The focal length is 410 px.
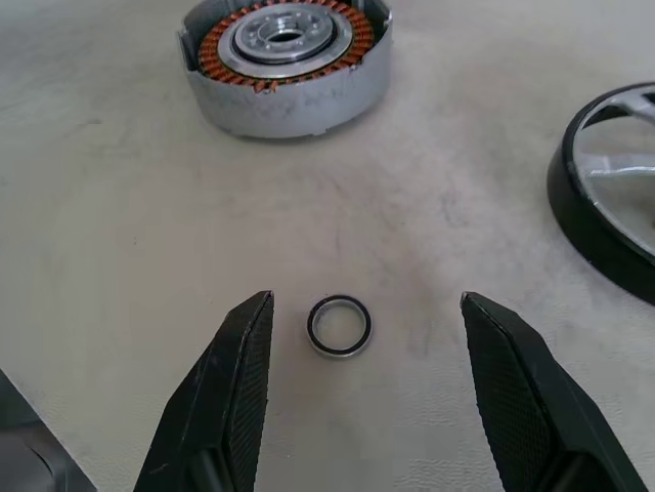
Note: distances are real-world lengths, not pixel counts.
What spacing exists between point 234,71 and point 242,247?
78 mm

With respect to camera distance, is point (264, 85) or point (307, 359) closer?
point (307, 359)

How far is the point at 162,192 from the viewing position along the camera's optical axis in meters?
0.158

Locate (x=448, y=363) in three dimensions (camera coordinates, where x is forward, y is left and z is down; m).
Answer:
(0.117, -0.037, 0.035)

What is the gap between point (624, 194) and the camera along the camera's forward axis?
0.141m

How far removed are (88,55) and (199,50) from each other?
0.087m

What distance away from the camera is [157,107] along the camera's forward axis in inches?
7.36

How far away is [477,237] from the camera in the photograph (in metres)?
0.140

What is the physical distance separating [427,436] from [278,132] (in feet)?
0.399

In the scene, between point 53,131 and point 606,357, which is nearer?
point 606,357

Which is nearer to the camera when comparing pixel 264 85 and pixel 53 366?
pixel 53 366

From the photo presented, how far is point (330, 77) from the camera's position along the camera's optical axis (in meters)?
0.151

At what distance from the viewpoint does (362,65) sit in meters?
0.157

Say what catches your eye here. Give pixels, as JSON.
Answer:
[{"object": "small metal ring", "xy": [339, 326]}]

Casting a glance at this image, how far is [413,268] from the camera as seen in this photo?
0.136 metres

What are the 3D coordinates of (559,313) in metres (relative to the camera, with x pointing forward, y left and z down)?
(0.124, -0.073, 0.021)

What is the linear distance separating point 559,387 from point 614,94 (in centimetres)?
11.8

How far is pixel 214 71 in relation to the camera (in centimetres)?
17.1
